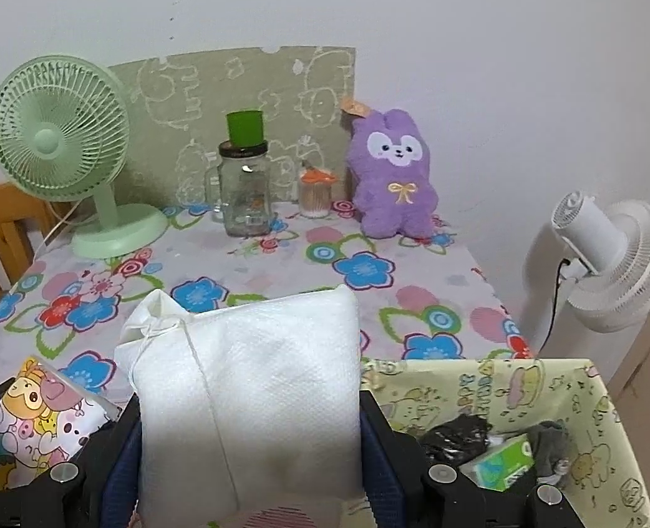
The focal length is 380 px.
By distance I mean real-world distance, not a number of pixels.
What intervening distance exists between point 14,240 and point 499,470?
915mm

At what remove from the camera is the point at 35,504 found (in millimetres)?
47

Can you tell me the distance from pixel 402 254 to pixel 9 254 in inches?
32.00

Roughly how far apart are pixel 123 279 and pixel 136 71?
369 mm

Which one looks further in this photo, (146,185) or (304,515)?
(146,185)

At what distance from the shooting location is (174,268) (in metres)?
0.500

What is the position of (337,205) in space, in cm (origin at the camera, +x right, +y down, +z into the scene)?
(2.5, -10.6, 69.2)

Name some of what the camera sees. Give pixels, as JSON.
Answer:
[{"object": "yellow basket", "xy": [618, 436]}]

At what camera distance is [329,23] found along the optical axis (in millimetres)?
547

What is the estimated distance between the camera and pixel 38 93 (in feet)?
1.128

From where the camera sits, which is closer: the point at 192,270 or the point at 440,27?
the point at 192,270

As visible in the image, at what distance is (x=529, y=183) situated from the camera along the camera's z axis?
72.5 centimetres

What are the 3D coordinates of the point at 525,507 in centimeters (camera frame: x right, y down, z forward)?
(4.9, 5.2, 6.6)

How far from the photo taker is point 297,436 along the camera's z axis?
0.096m

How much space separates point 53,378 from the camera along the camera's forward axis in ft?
0.344

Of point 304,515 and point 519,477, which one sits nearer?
point 519,477

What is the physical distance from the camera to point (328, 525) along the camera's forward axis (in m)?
0.230

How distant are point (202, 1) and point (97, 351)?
55.3 centimetres
